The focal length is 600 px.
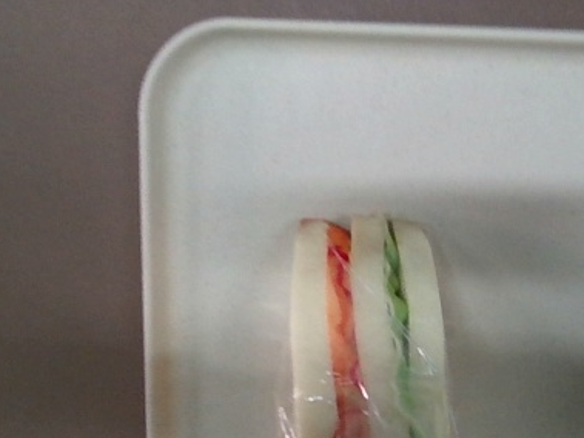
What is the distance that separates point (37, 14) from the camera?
231 millimetres

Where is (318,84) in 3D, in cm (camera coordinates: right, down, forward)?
(1.0, -4.8, 21.4)

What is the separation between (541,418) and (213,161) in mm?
159

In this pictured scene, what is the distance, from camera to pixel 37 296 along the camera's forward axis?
254mm

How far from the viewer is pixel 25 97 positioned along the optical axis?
0.238 m

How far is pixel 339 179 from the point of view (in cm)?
21.9

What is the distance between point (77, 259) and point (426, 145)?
5.72 inches

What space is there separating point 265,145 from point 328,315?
71 millimetres

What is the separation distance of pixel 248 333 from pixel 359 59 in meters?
0.112

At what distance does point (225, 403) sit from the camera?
24.3cm

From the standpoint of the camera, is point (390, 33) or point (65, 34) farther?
point (65, 34)

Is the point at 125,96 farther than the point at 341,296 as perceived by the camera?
Yes

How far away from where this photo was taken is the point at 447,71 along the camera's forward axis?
0.672 ft

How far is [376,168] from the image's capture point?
215 millimetres

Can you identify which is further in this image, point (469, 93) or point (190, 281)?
point (190, 281)

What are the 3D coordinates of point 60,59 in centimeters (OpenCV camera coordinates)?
(-8.7, -6.0, 23.2)

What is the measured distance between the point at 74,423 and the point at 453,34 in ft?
0.724

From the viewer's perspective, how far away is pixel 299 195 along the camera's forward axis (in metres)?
0.222

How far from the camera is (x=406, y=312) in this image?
0.181 metres

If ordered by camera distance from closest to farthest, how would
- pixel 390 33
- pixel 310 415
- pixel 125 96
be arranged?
pixel 310 415 < pixel 390 33 < pixel 125 96

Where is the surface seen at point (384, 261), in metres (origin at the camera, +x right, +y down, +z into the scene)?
(0.030, 0.014, 0.193)

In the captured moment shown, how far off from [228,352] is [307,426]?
0.070 metres

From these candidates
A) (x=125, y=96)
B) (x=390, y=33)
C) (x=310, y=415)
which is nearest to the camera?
(x=310, y=415)
